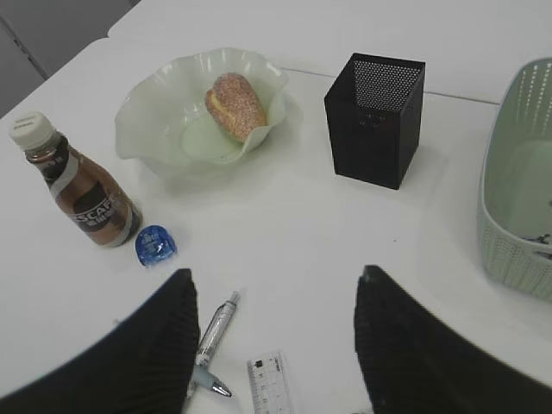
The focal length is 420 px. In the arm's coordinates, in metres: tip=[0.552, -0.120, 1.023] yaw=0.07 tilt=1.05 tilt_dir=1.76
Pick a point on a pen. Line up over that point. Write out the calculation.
Pen: pixel (210, 332)
Spot straight below the gripper: (338, 409)
Gap right in the picture: about -0.106 m
Gap up in the picture: about 0.065 m
Picture right, in the arm's axes = (cos(yaw), sin(yaw)) = (cos(0.07), sin(0.07)) = (0.998, 0.070)
Picture up, in the arm's axes = (-sin(yaw), cos(yaw)) = (-0.070, 0.998)
Move = gap right * picture right + gap up * picture up = -0.106 * (0.998, 0.070) + 0.065 * (-0.070, 0.998) = (-0.110, 0.057) m
Goal = tip + move = (0.552, -0.120) + (-0.110, 0.057) = (0.442, -0.063) m
Length of the move = sqrt((-0.110)^2 + 0.057^2) = 0.124 m
Lined up before moving (within 0.02 m)? 0.124 >= 0.02, so no
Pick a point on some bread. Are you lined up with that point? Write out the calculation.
Bread: pixel (235, 105)
Spot straight below the gripper: (338, 409)
Gap right in the picture: about -0.083 m
Gap up in the picture: about 0.315 m
Picture right, in the arm's axes = (cos(yaw), sin(yaw)) = (cos(0.07), sin(0.07)) = (0.998, 0.070)
Picture up, in the arm's axes = (-sin(yaw), cos(yaw)) = (-0.070, 0.998)
Move = gap right * picture right + gap up * picture up = -0.083 * (0.998, 0.070) + 0.315 * (-0.070, 0.998) = (-0.105, 0.309) m
Goal = tip + move = (0.552, -0.120) + (-0.105, 0.309) = (0.447, 0.189) m
Length of the move = sqrt((-0.105)^2 + 0.309^2) = 0.326 m
Lined up (within 0.02 m)? 0.326 >= 0.02, so no
